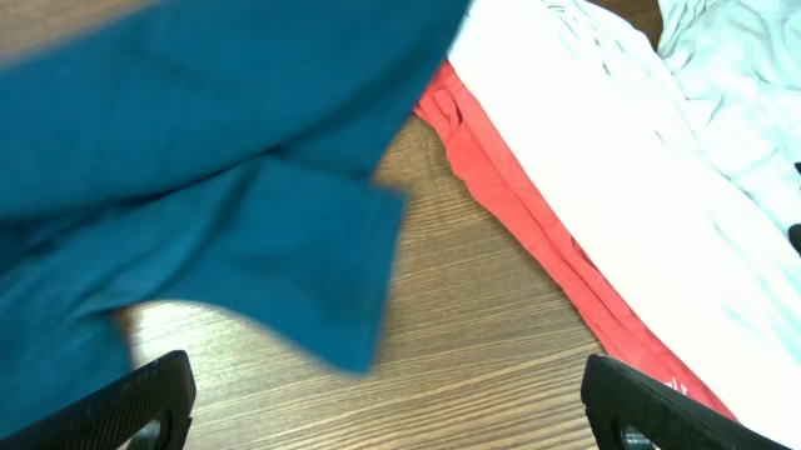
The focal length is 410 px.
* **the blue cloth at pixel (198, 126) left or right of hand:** Left
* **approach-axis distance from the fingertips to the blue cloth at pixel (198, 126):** 28.1 cm
